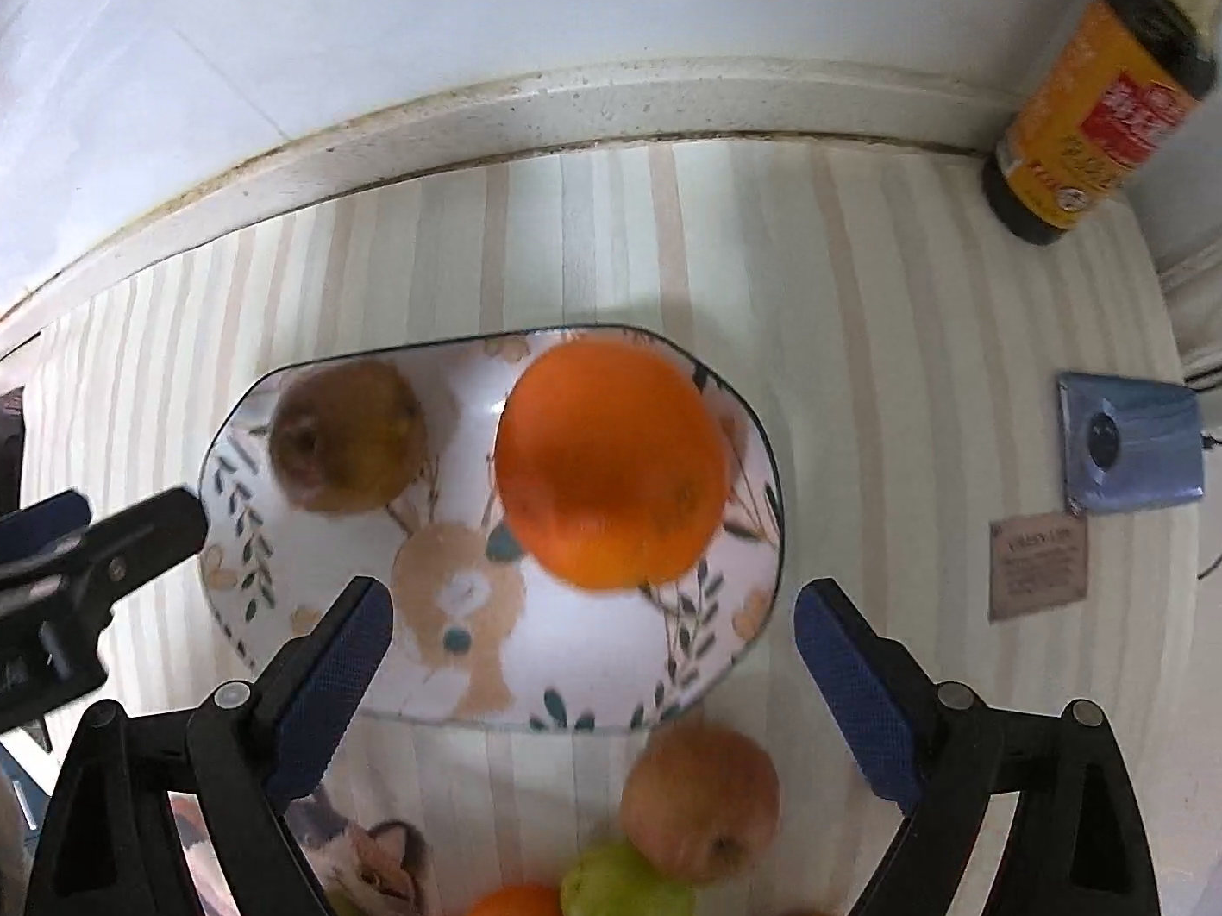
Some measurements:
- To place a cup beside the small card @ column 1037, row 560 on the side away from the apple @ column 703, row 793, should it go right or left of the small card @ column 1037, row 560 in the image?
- Right
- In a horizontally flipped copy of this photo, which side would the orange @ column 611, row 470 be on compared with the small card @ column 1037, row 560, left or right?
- Right
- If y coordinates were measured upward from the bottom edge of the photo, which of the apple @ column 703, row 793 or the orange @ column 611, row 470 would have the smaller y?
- The apple
